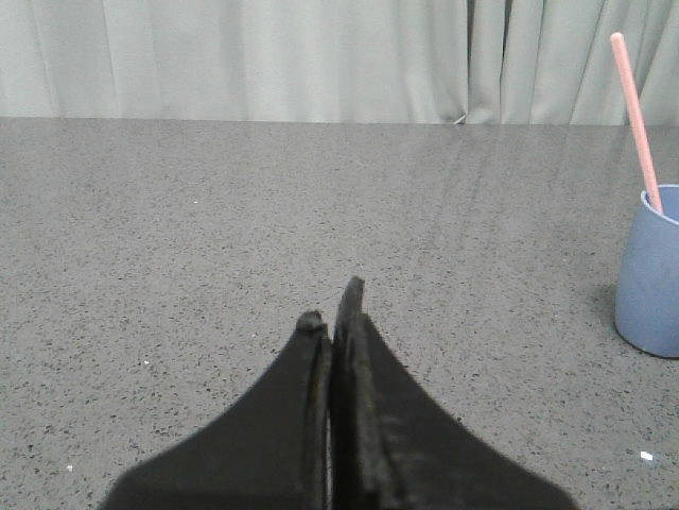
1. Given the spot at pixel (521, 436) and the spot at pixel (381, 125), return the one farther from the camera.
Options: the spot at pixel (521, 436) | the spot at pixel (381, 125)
the spot at pixel (381, 125)
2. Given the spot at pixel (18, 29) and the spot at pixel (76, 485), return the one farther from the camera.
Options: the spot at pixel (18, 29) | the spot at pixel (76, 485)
the spot at pixel (18, 29)
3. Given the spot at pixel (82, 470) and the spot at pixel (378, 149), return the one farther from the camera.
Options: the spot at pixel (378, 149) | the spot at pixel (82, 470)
the spot at pixel (378, 149)
